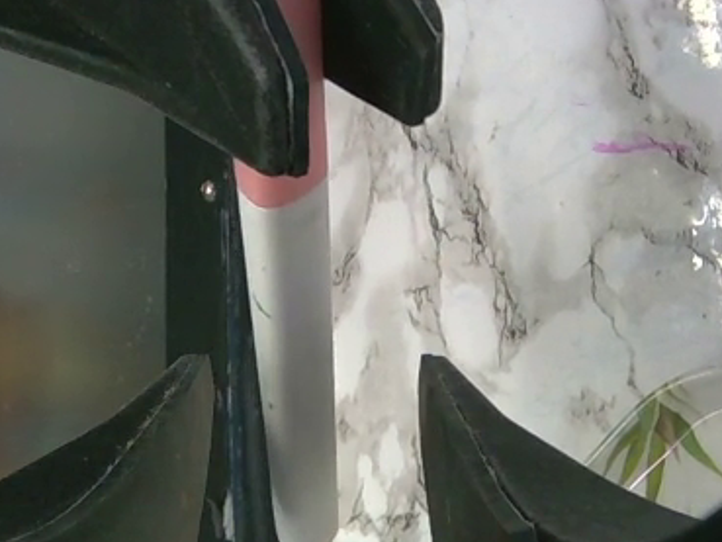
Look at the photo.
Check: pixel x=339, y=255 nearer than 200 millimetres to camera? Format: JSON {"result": false}
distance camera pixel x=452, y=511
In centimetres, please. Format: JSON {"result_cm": 10.3}
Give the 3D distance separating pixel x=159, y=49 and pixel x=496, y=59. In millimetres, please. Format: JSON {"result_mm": 239}
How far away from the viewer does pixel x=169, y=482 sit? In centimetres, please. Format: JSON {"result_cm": 11.0}
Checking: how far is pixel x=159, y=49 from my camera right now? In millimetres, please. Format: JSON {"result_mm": 88}
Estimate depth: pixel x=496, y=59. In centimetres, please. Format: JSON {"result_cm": 30.7}
